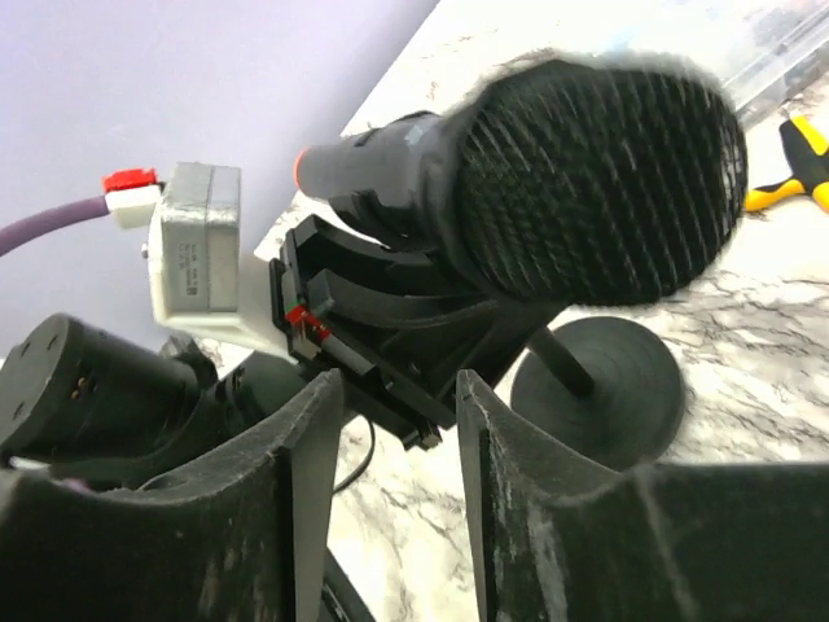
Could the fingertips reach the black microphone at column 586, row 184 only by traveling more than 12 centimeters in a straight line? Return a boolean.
False

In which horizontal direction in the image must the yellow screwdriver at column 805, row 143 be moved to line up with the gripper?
Left.

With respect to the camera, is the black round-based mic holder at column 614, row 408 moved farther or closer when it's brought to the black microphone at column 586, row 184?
Closer.

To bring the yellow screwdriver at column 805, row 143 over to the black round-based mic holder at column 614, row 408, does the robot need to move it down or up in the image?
Down.

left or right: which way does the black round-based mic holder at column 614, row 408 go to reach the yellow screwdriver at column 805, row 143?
Right.

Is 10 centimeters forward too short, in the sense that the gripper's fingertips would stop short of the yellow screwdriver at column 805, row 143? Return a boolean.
True

